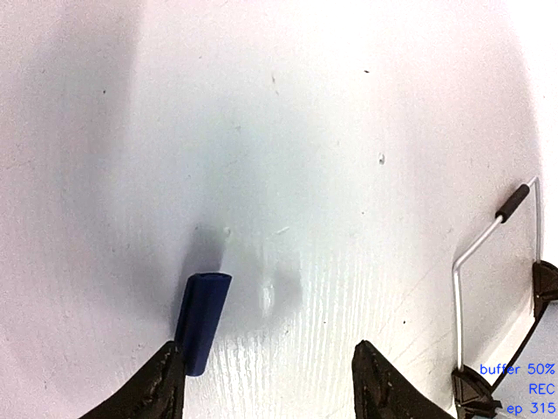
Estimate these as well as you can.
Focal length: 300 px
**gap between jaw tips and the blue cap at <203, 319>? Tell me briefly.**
Distance is 2.8 centimetres.

